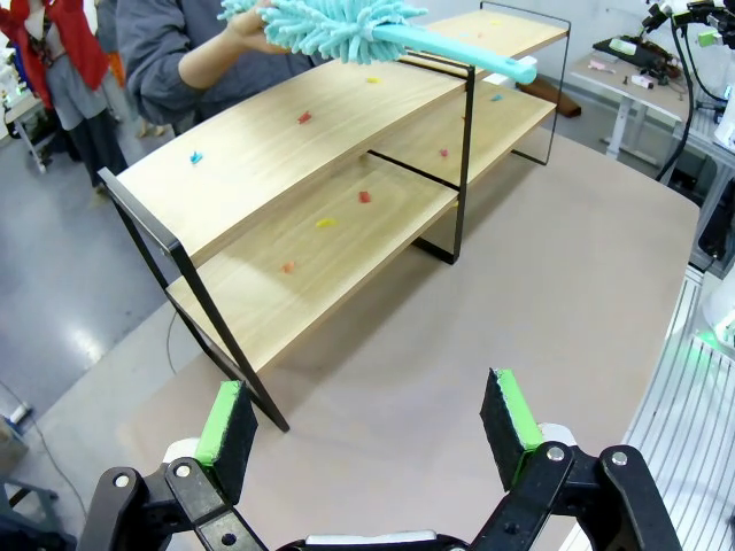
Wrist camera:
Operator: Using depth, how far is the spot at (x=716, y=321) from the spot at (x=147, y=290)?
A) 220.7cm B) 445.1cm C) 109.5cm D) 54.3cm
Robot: A
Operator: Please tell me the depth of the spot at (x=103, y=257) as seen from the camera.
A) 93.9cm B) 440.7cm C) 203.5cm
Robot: C
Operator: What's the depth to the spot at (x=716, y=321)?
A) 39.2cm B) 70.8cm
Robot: B
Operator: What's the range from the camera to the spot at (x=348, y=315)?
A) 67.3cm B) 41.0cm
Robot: A
